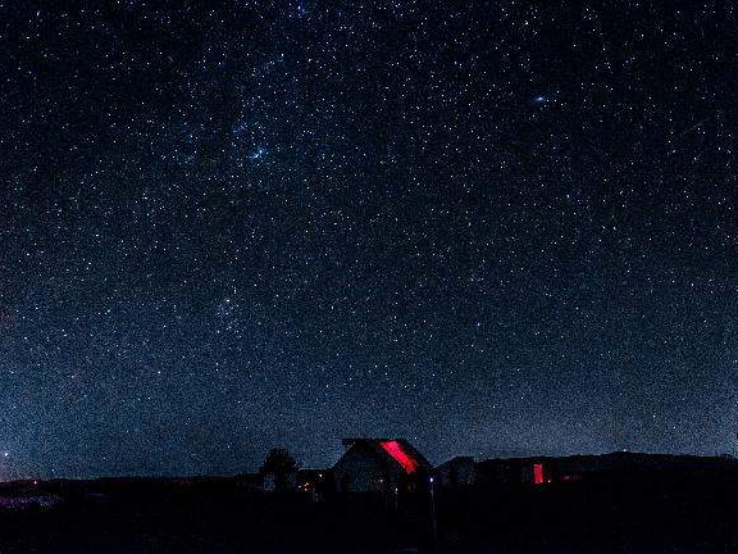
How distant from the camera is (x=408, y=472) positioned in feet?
135

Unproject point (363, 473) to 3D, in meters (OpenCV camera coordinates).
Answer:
(-0.33, 11.09, 42.03)

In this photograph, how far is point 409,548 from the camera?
1818 cm

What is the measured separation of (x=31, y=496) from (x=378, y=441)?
2285 cm

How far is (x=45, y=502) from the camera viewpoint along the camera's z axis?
45.1 meters

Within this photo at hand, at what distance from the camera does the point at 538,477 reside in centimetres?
4377

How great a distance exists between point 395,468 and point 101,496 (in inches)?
776

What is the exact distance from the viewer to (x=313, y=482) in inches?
1841

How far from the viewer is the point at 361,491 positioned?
136 feet

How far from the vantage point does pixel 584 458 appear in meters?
55.1

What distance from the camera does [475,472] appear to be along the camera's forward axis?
5141 centimetres

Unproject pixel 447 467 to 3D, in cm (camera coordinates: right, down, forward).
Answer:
(572, 1383, 5424)

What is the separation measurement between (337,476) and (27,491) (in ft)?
77.4

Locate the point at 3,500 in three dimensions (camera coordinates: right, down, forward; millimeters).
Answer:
(-22833, 13960, 46366)

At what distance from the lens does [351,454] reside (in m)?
42.5
